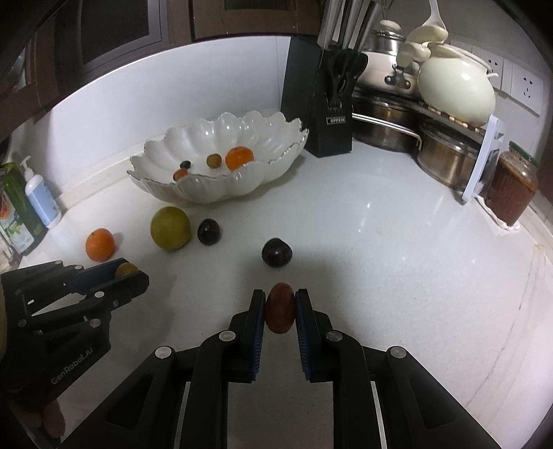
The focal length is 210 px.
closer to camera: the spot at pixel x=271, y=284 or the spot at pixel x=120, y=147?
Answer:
The spot at pixel x=271, y=284.
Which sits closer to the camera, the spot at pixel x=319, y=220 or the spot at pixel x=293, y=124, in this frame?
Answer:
The spot at pixel x=319, y=220.
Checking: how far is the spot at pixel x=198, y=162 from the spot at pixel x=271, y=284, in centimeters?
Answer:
28.1 centimeters.
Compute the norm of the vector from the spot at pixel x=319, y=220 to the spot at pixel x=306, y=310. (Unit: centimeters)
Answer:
16.9 centimeters.
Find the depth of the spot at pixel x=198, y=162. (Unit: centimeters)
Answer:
35.4 centimeters.
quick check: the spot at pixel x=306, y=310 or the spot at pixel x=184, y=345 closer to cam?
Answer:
The spot at pixel x=306, y=310.
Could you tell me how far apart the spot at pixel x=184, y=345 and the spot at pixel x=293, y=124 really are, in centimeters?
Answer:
34.7 centimeters.
